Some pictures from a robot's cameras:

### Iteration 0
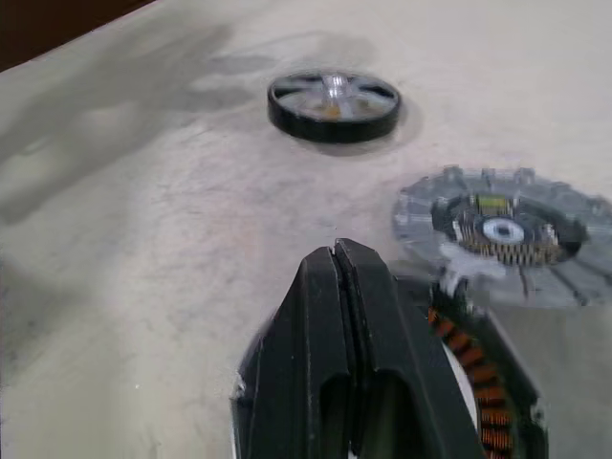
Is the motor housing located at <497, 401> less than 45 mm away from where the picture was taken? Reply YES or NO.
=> NO
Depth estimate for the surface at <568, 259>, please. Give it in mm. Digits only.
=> 137
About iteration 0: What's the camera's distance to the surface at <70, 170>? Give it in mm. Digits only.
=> 283
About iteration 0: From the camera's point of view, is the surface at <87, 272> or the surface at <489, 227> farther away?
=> surface at <87, 272>

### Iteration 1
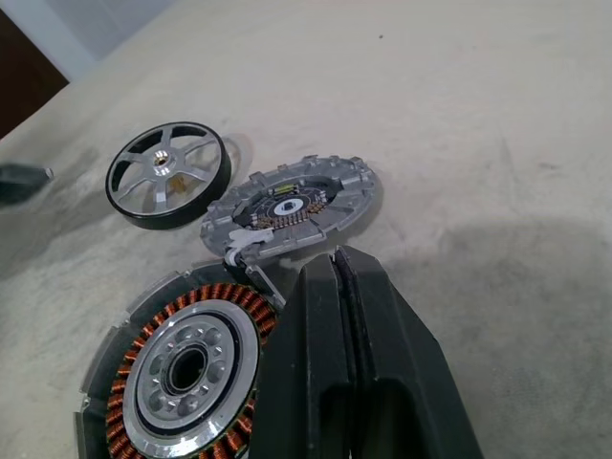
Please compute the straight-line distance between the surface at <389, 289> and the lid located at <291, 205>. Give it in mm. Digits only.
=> 118
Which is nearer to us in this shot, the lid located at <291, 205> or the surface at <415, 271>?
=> surface at <415, 271>
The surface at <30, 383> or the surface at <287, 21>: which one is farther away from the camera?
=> surface at <287, 21>
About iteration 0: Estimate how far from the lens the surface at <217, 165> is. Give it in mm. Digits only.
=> 251
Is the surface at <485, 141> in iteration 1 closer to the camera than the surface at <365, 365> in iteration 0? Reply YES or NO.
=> NO
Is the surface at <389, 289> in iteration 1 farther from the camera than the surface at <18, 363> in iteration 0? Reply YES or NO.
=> NO
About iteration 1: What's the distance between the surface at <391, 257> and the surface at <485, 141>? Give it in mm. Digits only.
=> 74
